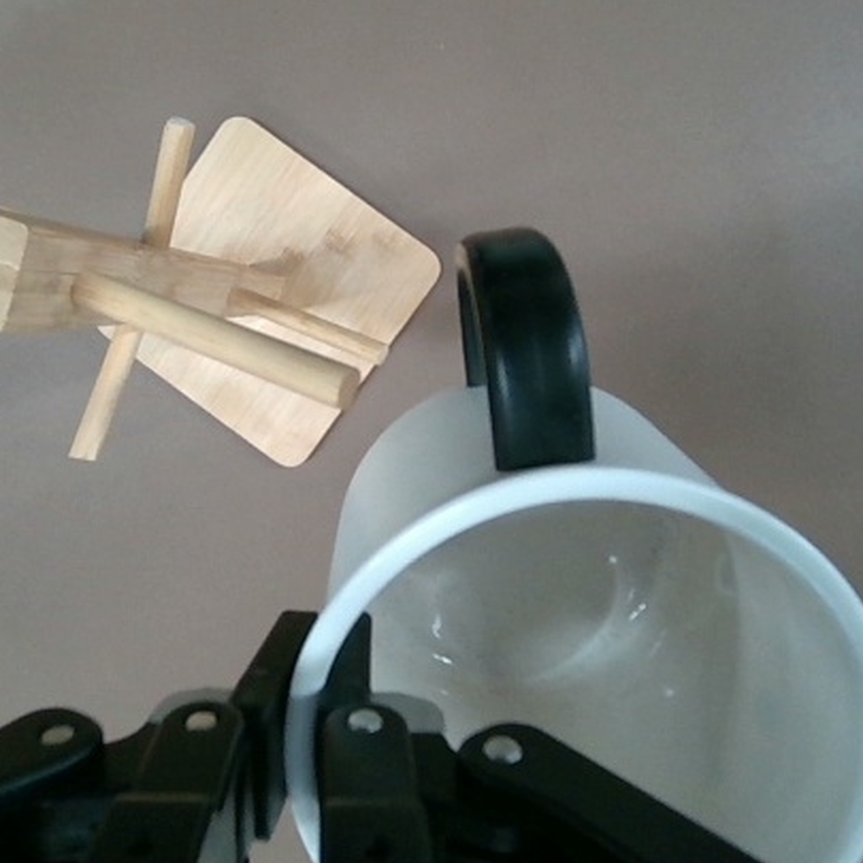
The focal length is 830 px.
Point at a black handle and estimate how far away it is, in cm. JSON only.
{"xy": [518, 307], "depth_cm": 12.8}
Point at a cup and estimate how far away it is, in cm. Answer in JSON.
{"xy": [552, 570], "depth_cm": 20.8}
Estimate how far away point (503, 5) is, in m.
0.491
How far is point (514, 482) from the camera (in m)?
0.123
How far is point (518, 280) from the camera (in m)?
0.130
